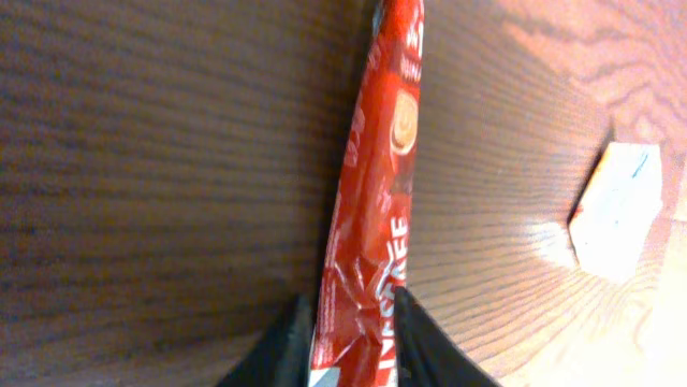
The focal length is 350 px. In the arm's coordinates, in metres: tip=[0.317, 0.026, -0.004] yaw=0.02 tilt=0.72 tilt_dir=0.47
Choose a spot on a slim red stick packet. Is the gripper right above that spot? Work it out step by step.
Slim red stick packet: at (354, 350)
Going straight down, the gripper lands at: (339, 320)
Offset right in the image: about 0.000 m
Offset up in the image: about -0.006 m
Image right, in the arm's axes = (cos(yaw), sin(yaw)) = (cos(0.02), sin(0.02)) = (1.000, 0.020)
Image up, in the arm's axes = (-sin(yaw), cos(yaw)) = (-0.020, 1.000)
Move = offset right * image right + offset up * image up = 0.000 * (1.000, 0.020) + (-0.006) * (-0.020, 1.000) = (0.000, -0.006) m
Goal = tip + move = (0.317, 0.026) + (0.000, -0.006) = (0.317, 0.020) m
Length of the move = sqrt(0.000^2 + (-0.006)^2) = 0.006 m
Lined up (within 0.02 m)? 0.006 < 0.02, so yes
